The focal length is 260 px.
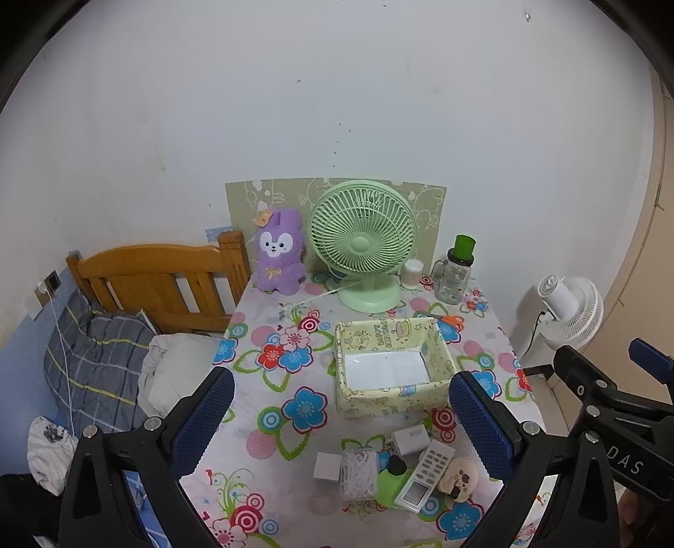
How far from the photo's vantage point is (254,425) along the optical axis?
403 mm

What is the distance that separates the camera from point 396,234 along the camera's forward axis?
459 mm

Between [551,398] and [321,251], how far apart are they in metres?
1.610

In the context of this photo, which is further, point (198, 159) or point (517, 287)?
point (517, 287)

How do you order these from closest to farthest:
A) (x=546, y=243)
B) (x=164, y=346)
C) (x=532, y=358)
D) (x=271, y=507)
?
(x=271, y=507) → (x=164, y=346) → (x=546, y=243) → (x=532, y=358)

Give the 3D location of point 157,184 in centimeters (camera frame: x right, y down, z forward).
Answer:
(-54.2, -32.7, 57.7)

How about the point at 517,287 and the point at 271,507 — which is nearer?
the point at 271,507

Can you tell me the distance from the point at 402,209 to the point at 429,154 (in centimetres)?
25.5

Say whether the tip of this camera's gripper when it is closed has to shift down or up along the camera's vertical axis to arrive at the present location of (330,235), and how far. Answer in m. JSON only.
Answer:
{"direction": "up", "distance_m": 0.148}

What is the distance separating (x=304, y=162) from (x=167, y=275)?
1.951ft

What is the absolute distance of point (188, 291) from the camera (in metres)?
0.816

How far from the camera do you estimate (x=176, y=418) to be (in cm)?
6.9

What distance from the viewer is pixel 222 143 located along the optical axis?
20.90 inches

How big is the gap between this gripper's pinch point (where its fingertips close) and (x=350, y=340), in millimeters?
373

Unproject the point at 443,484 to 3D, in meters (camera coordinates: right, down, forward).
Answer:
(0.160, 0.293, 0.297)

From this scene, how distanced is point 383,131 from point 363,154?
0.079 metres

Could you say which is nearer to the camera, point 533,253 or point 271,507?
point 271,507

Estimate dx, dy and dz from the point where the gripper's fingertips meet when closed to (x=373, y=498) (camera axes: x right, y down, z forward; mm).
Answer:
(50, 269, 166)

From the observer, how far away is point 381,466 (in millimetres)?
351

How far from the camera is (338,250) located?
50.5cm

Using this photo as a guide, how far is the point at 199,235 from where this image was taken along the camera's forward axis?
0.696 metres

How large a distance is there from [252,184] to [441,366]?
0.616m

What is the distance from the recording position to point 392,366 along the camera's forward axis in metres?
0.503

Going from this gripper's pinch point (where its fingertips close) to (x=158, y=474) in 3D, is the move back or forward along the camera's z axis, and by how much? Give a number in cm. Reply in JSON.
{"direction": "back", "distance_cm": 8.7}

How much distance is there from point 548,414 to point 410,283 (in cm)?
127.9

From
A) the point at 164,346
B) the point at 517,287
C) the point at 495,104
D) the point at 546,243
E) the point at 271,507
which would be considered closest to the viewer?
the point at 271,507

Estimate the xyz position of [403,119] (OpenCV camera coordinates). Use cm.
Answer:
(15.1, -41.9, 50.3)
